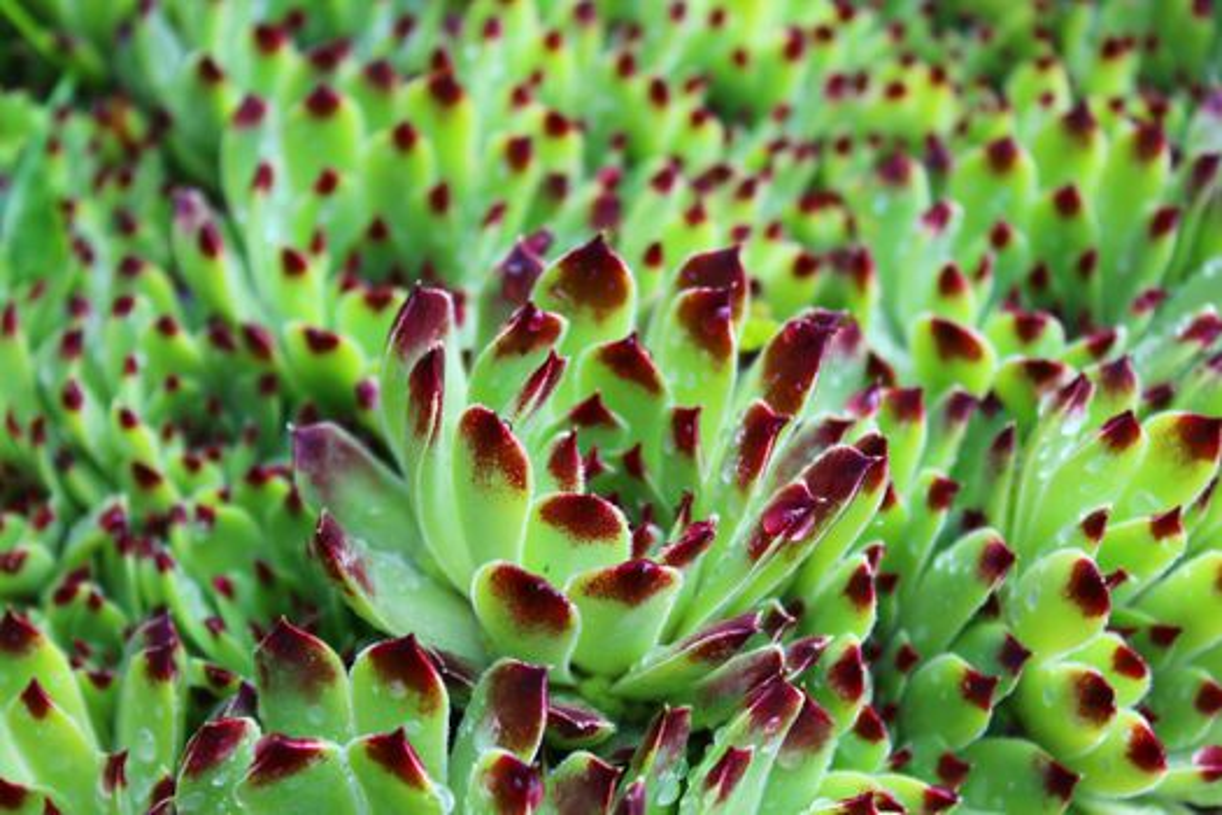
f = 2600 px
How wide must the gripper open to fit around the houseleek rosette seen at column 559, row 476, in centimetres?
6.0 centimetres
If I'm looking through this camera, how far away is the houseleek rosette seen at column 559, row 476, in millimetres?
272 millimetres
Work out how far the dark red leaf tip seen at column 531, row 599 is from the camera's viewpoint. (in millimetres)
263 millimetres
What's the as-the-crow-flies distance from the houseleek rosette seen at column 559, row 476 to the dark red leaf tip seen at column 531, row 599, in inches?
0.6 inches
